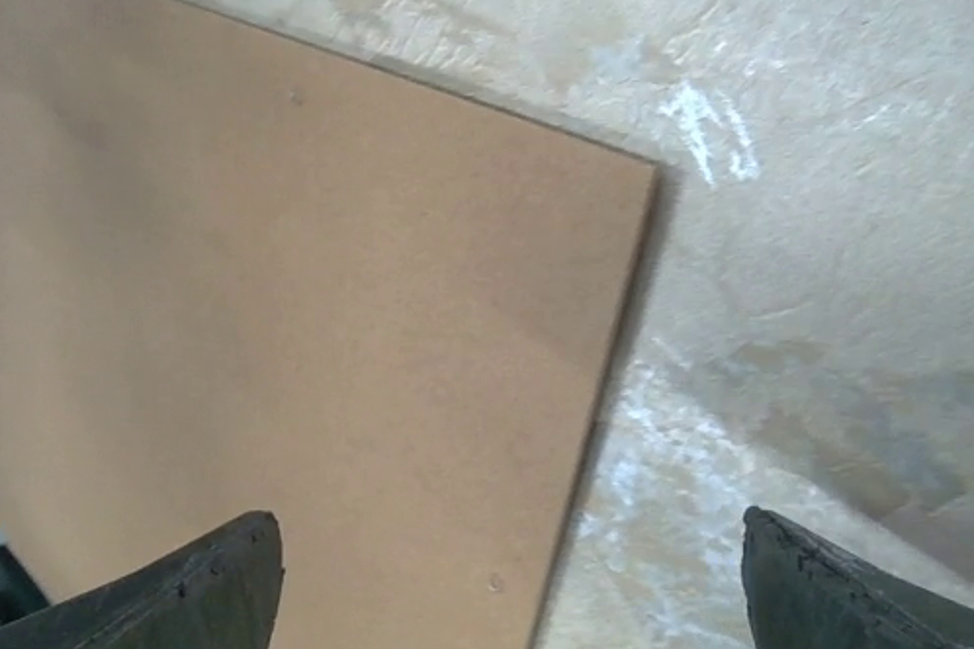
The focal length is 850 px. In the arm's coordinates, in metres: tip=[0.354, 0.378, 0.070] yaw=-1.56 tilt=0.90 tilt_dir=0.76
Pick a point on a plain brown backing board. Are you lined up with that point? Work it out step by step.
Plain brown backing board: pixel (286, 259)
Spot straight below the gripper: (657, 470)
Gap right in the picture ~ -0.127 m
Gap up in the picture ~ 0.040 m
Picture right, in the arm's axes = (cos(yaw), sin(yaw)) = (cos(-1.56), sin(-1.56)) = (0.011, -1.000)
Picture up, in the arm's axes = (-sin(yaw), cos(yaw)) = (1.000, 0.011)
Move = gap right * picture right + gap up * picture up = -0.127 * (0.011, -1.000) + 0.040 * (1.000, 0.011) = (0.039, 0.127) m
Target = tip + move = (0.354, 0.378) + (0.039, 0.127) = (0.393, 0.505) m
Length of the move = sqrt(0.039**2 + 0.127**2) = 0.133 m
Lined up (within 0.02 m)? 0.133 >= 0.02, so no
